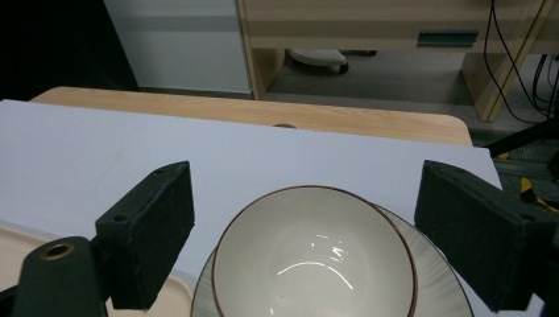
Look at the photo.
### At what distance from the camera does pixel <147, 45> appear (centimetres)? No need to be exact. Reply in plain English.
Somewhere near 146 centimeters.

### Identify the one closer to the camera: pixel <516, 175> or the bowl at <314, 263>. Reply in plain English.
The closer one is the bowl at <314, 263>.

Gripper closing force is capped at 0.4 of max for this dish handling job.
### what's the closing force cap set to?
0.4 of max

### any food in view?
No, none visible.

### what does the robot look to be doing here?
It looks to be picking up a bowl or placing it on a plate.

### Range to the plate at <438, 280> (centimetres)? No need to be exact. Reply in plain English.
Roughly 20 centimeters from the viewpoint.

### By what amount is pixel <218, 16> deeper than pixel <45, 251> (centimetres)? No need to be exact. Reply in plain English.
Just about 123 centimeters.

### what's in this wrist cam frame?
A white bowl with a brown rim sits on a ribbed plate between two black gripper fingers, over a white-covered table with desks behind it.

